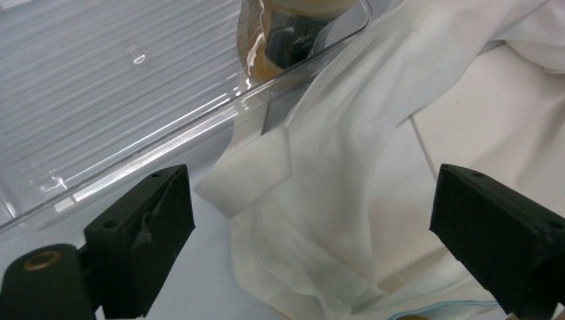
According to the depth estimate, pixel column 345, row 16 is 23.1 cm from the camera.
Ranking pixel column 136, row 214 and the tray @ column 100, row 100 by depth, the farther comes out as the tray @ column 100, row 100.
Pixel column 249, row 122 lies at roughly 22.1 cm from the camera.
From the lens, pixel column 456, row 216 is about 8.4 cm away.
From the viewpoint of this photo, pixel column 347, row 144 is 16.8 cm away.
